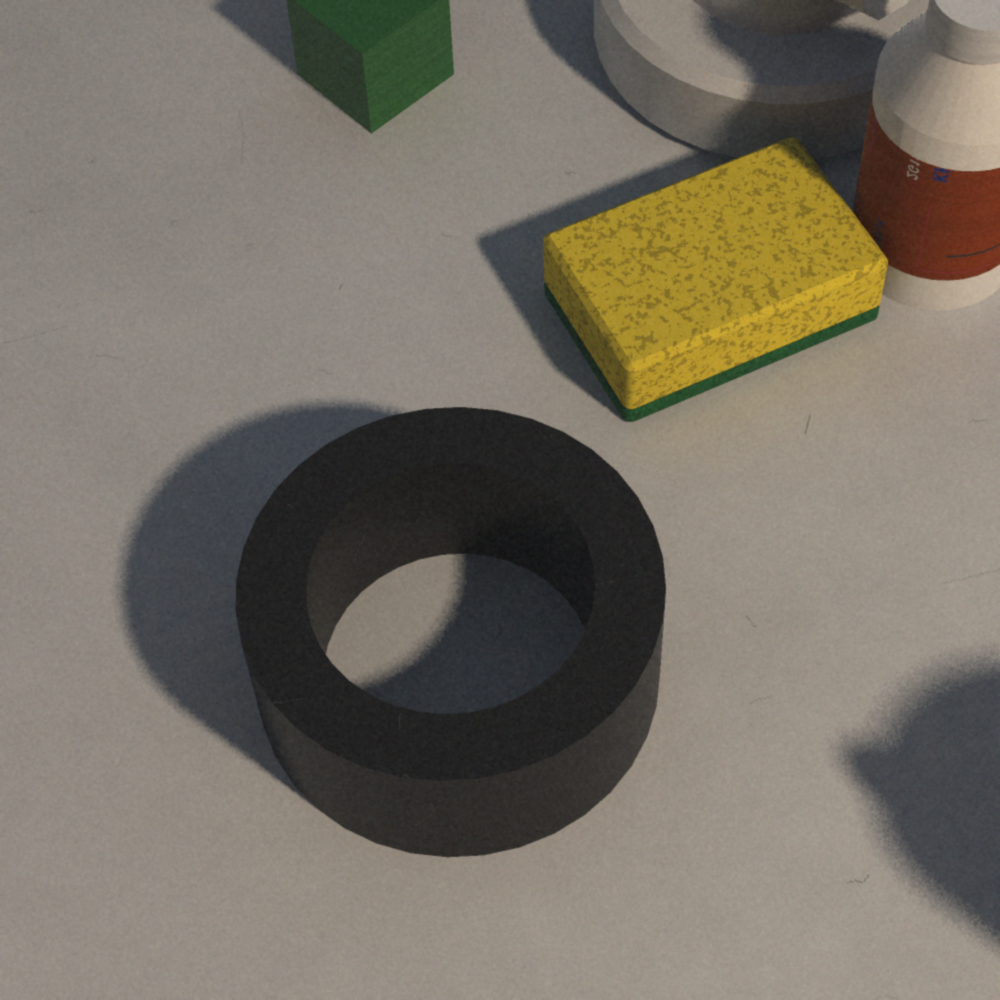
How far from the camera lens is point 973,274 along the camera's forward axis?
666 mm

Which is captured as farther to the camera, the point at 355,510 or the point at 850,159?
the point at 850,159

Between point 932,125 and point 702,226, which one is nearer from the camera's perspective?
point 932,125

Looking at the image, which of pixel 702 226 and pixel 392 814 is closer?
pixel 392 814

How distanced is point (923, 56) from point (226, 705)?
266 millimetres

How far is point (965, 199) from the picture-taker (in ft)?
2.082

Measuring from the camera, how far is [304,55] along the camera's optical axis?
0.726m

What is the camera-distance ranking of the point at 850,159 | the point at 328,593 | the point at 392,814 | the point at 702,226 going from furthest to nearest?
the point at 850,159 → the point at 702,226 → the point at 328,593 → the point at 392,814

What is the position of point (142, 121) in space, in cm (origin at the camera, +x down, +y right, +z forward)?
(-12.6, -11.9, 73.0)

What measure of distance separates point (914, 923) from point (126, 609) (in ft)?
0.776

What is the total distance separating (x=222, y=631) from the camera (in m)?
0.626

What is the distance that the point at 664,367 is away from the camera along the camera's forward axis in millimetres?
643

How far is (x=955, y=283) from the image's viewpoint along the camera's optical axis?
66.8 cm

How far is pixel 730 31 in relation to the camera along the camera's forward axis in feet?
2.287

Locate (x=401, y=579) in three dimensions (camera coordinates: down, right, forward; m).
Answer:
(0.023, -0.028, 0.633)

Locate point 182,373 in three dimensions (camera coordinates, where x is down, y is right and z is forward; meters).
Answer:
(-0.039, -0.098, 0.675)

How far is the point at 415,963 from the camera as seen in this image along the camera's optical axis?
0.571 metres

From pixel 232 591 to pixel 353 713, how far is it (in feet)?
0.295

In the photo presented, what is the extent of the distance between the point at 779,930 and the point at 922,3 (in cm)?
30.6

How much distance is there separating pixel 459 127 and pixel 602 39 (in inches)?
2.17

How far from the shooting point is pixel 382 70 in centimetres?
70.7

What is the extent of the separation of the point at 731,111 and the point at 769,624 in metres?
0.173

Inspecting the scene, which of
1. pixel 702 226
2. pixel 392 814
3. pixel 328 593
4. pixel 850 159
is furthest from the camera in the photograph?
pixel 850 159
